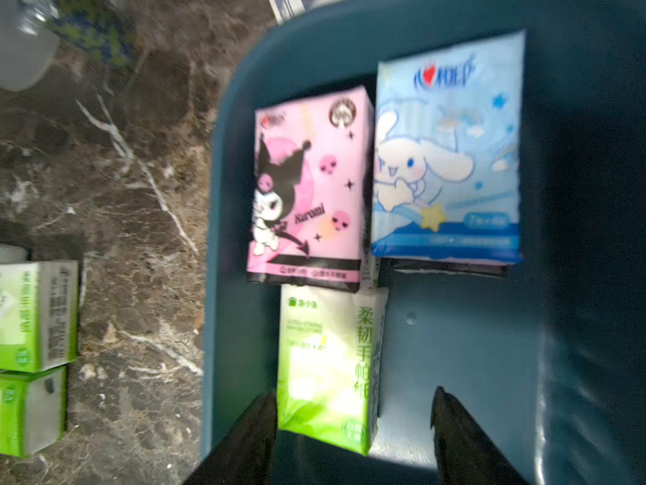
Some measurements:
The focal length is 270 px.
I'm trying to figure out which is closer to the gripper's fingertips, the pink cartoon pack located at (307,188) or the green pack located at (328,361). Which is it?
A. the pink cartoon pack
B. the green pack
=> B
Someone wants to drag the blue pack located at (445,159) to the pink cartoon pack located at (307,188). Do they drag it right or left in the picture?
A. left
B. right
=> A
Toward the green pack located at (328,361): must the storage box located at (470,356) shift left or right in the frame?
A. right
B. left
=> B
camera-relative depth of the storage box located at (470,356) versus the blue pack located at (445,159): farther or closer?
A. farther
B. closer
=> A
